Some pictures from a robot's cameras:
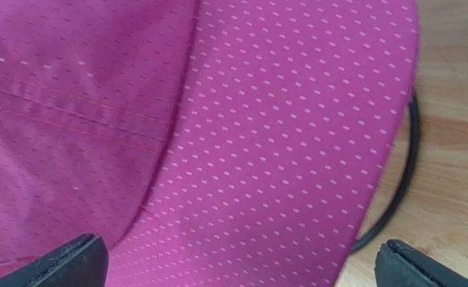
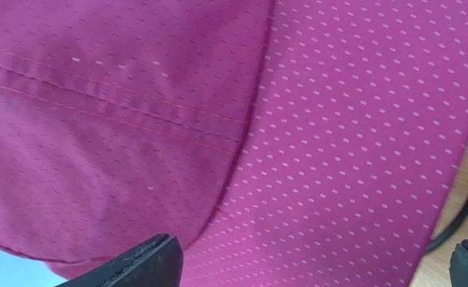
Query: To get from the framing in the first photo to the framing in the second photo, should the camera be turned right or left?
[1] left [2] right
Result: 1
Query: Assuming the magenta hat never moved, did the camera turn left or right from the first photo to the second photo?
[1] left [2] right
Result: 1
